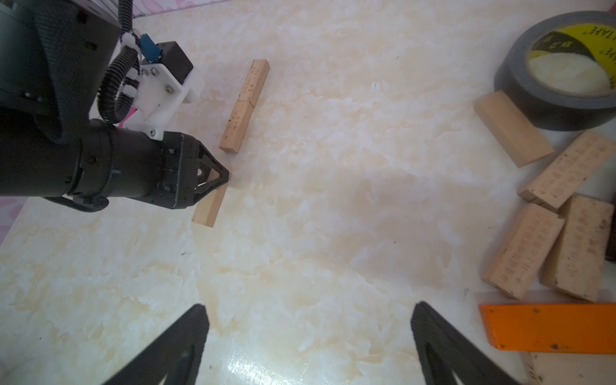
what side of the plain wood block @ (514,131) is the gripper on, horizontally speaking, in this image?
=> Left.
The grey tape roll won't move. To reach it, does the orange block @ (555,328) go up or down in the image?
=> Up.
In the image, going from the plain wood block @ (514,131) to the orange block @ (555,328), is the direction up or down?
=> Down.
